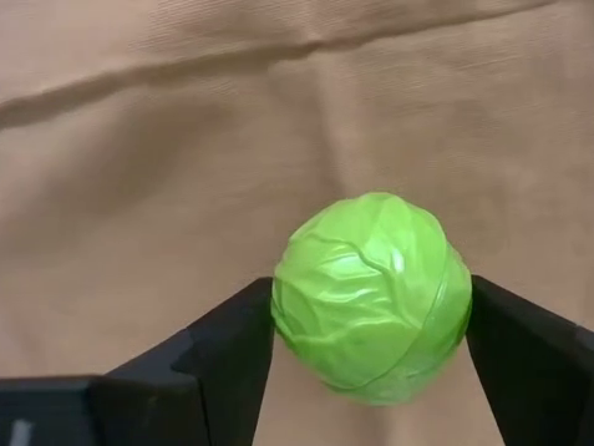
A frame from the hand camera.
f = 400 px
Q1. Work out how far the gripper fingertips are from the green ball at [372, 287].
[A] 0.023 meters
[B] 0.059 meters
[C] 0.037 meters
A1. A

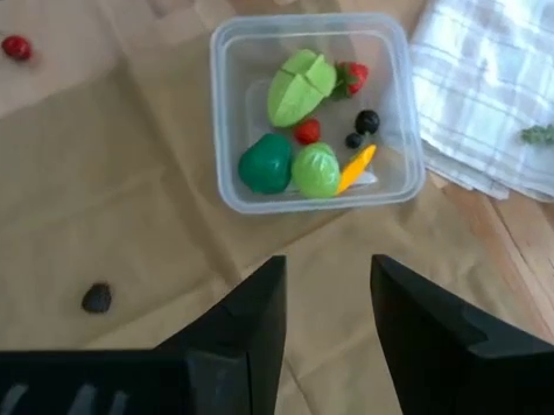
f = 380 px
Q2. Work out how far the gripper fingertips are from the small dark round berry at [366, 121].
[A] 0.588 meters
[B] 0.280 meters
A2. B

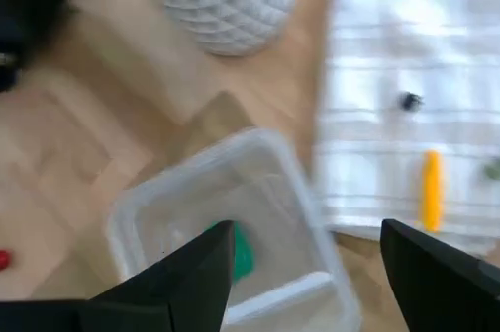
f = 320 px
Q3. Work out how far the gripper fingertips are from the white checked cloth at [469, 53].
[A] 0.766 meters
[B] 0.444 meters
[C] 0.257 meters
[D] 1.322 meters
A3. C

